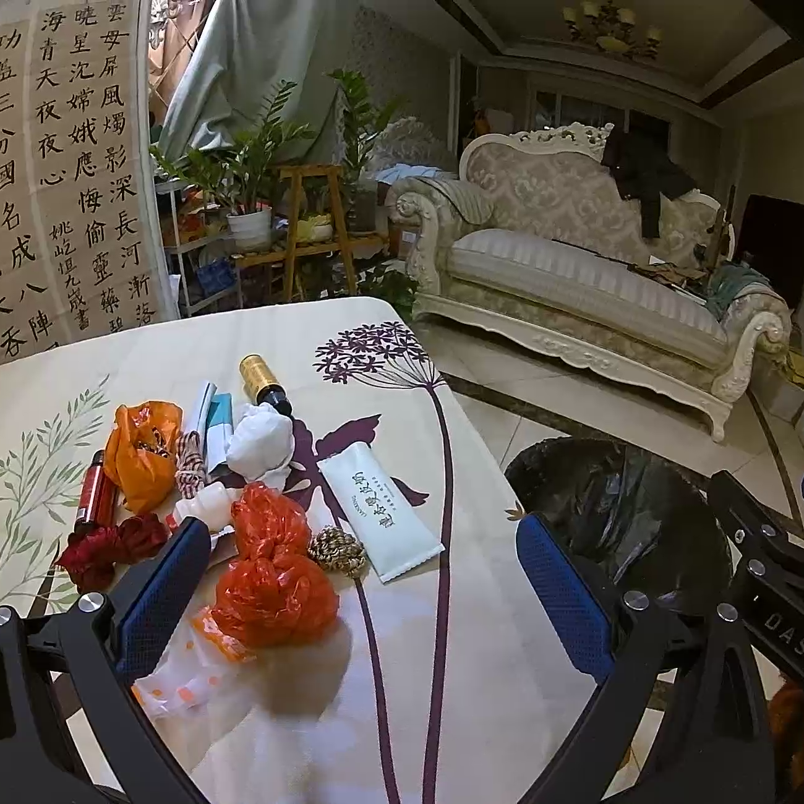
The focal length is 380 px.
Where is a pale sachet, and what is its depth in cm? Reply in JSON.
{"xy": [380, 511], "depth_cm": 20.2}
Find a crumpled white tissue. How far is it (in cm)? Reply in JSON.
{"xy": [262, 443], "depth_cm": 21.7}
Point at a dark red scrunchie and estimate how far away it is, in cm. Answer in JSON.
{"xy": [111, 551], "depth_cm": 16.3}
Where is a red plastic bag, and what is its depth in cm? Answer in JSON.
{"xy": [274, 594], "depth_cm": 13.3}
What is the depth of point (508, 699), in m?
0.126
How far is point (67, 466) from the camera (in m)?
0.233
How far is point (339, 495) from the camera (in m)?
0.217
